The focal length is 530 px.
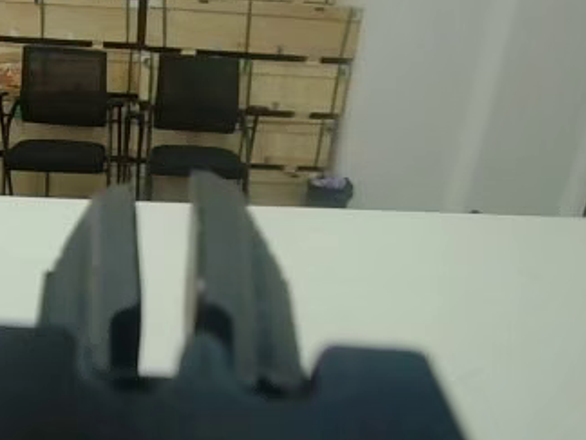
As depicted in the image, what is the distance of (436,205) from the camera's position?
2.443 meters

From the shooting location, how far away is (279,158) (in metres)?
2.560

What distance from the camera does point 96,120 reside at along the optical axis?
2.207 metres

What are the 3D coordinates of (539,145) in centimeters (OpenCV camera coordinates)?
(88.4, -27.1, 225.9)

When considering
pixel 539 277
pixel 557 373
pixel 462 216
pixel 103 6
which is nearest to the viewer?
pixel 557 373

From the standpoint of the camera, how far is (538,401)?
38.2 cm

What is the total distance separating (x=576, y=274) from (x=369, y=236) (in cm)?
20.3

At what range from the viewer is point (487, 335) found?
46.0 centimetres

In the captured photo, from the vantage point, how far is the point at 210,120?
7.715 feet

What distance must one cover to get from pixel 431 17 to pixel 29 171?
171.1 centimetres

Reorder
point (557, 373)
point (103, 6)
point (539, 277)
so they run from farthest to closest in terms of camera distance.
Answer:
point (103, 6) > point (539, 277) > point (557, 373)

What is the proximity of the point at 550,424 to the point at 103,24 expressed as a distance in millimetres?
2364

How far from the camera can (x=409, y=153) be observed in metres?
2.450

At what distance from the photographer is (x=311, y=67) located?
2.501 metres

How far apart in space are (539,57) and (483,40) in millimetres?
198

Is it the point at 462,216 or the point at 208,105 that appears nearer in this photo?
the point at 462,216

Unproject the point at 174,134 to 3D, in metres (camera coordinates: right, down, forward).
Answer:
(-0.525, -0.387, 2.371)

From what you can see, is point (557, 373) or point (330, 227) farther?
point (330, 227)

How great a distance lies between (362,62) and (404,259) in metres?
2.014

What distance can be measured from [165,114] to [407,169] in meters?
1.063

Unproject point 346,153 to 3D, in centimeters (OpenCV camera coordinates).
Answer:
(23.0, -30.2, 256.3)

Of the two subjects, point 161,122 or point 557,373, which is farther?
point 161,122

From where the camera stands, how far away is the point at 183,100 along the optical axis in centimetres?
230.5
